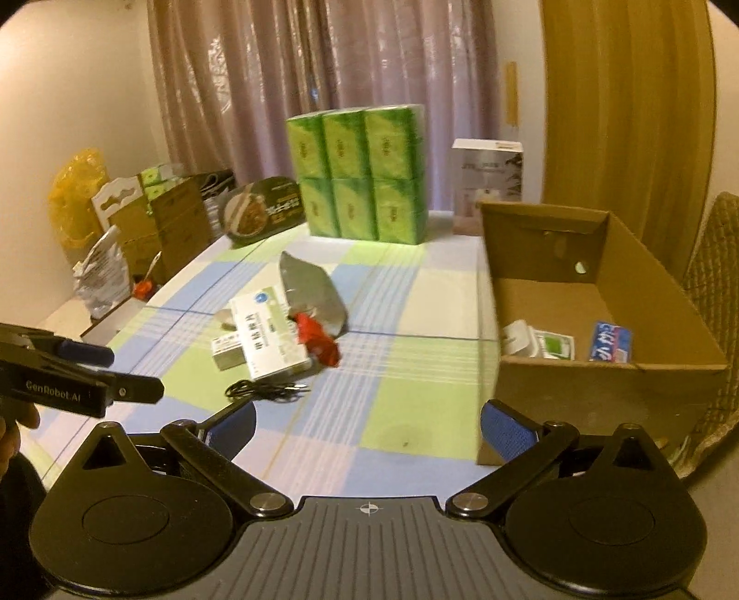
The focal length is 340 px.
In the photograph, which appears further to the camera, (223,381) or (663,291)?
(223,381)

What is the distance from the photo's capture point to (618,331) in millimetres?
342

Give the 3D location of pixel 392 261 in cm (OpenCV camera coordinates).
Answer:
(4.3, -10.3, 60.2)

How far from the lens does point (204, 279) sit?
2.043 ft

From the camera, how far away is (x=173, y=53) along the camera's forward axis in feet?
4.223

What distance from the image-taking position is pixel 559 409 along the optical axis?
0.218 metres

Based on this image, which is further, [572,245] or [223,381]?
[572,245]

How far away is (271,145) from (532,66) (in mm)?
1297

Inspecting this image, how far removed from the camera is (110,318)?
0.899 metres

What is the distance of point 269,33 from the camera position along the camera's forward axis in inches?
45.86

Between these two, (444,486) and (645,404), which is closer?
(645,404)

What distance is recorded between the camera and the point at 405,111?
0.492 metres

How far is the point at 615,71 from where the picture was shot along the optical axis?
0.455 m

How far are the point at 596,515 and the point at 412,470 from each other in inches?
10.35

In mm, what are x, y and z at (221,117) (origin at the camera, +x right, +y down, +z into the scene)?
(-765, -1068, 1480)

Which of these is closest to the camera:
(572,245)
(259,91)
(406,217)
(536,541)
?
(536,541)

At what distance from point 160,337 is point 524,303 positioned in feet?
1.844

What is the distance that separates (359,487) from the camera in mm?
277

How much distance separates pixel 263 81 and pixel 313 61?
0.282 metres

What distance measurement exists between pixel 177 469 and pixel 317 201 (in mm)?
662

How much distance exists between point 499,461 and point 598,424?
9.3 cm

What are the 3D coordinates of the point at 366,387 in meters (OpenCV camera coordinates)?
(-0.001, 0.074, 0.375)

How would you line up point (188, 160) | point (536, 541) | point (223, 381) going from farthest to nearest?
point (188, 160) → point (223, 381) → point (536, 541)
